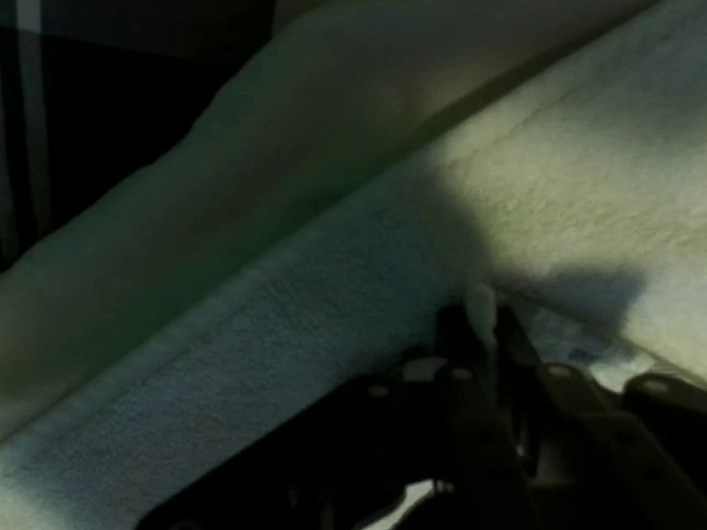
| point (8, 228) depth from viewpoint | 183 mm |
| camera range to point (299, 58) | 152 mm |
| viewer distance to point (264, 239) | 161 mm |
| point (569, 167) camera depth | 159 mm |
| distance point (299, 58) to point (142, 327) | 85 mm |
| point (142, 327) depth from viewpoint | 167 mm |
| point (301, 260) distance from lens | 159 mm |
